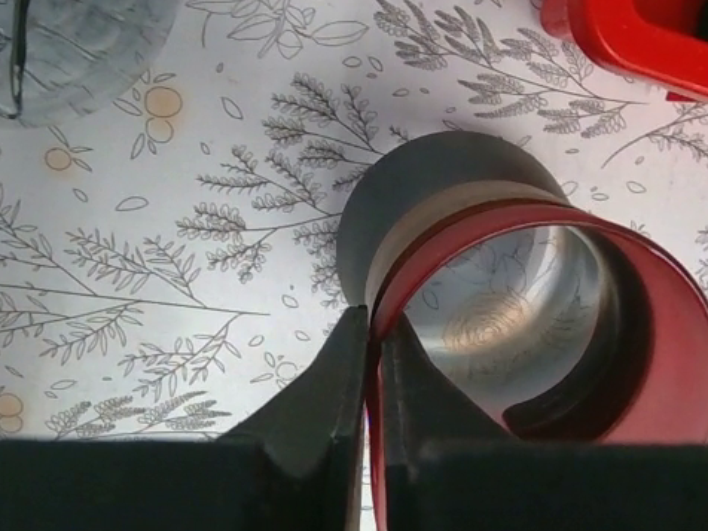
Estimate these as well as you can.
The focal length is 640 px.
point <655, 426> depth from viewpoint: 15 centimetres.
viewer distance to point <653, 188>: 26 centimetres.
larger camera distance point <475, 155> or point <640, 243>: Point <475, 155>.
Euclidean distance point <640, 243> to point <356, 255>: 12 centimetres.
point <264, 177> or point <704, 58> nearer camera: Point <704, 58>.
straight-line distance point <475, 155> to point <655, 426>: 12 centimetres.
